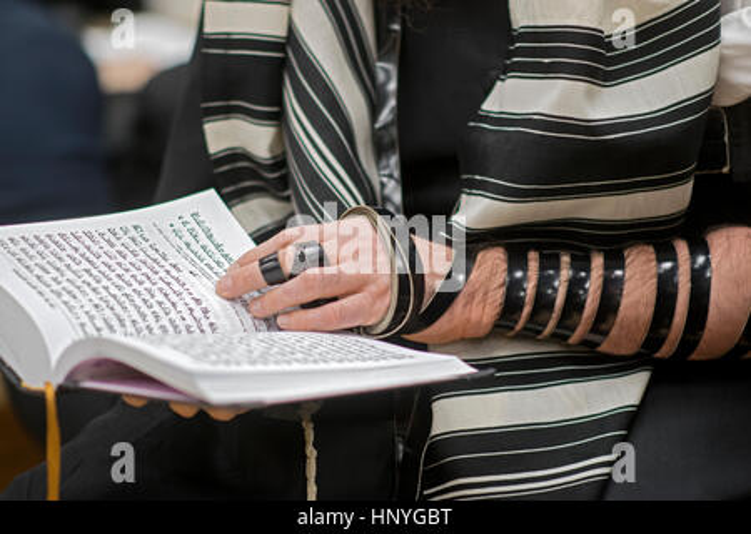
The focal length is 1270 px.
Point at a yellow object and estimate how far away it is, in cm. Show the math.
Location: (52, 444)
Endpoints: (49, 382), (54, 499)
Span in pixels = sqrt((54 - 49)**2 + (499 - 382)**2) = 117 px
Actual span ~ 6.2 cm
Distance from the camera = focal length * actual span / span in pixels = 1270 * 6.2 / 117 = 67.3 cm
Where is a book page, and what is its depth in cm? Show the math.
Location: (252, 366)
Endpoints: (55, 369), (473, 369)
Span in pixels = 473 - 55 = 418 px
Actual span ~ 21.2 cm
Distance from the camera = focal length * actual span / span in pixels = 1270 * 21.2 / 418 = 64.4 cm
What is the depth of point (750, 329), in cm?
80.1
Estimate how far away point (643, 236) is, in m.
0.84
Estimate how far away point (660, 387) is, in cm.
83.8
